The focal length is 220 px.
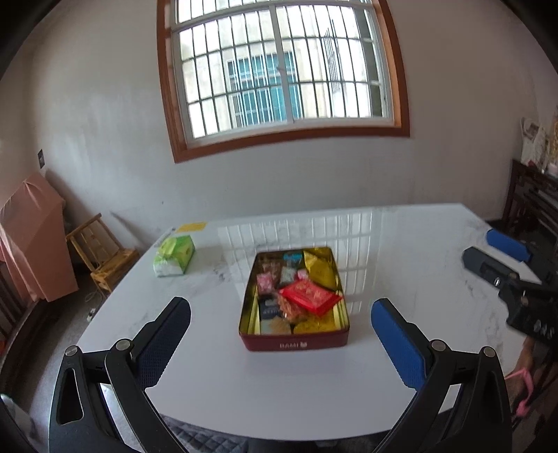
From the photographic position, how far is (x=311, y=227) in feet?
2.22

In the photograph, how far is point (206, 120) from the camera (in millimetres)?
1289

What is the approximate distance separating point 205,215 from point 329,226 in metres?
0.99

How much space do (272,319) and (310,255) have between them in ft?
0.60

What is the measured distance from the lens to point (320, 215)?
747mm

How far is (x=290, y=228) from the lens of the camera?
27.41 inches

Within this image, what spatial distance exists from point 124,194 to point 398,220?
1.75 meters

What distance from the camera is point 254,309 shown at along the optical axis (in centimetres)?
40.1

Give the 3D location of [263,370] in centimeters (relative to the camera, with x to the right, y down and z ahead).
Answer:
(-2.6, 21.4, 29.4)

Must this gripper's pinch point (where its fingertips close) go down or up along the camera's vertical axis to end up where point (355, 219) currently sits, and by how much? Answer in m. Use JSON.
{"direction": "up", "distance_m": 0.092}

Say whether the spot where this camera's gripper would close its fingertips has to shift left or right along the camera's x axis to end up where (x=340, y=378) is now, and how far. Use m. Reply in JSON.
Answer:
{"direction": "right", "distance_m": 0.091}

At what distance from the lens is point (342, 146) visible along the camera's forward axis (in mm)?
1170

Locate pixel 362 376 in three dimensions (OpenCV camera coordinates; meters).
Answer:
(0.125, 0.212, 0.257)

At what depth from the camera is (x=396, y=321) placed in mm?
81

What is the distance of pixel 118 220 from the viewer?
4.671 ft

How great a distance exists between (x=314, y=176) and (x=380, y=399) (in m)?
1.21

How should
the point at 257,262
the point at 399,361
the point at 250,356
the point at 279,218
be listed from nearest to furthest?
the point at 399,361 < the point at 250,356 < the point at 257,262 < the point at 279,218

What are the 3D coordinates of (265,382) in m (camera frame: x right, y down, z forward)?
(-0.022, 0.225, 0.274)

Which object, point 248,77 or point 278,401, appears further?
point 248,77

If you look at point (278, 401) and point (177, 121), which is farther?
point (177, 121)

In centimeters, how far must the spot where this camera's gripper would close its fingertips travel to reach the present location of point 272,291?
28.8

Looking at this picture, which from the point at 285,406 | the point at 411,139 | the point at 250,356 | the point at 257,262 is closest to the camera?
the point at 285,406

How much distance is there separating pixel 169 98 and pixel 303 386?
1520 millimetres

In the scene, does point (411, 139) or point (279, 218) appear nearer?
point (279, 218)

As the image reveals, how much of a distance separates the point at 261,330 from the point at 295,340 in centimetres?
7.0

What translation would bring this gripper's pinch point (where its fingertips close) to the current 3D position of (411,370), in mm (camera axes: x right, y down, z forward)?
(52, 18, -70)

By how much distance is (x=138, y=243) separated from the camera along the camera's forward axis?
151.9 cm
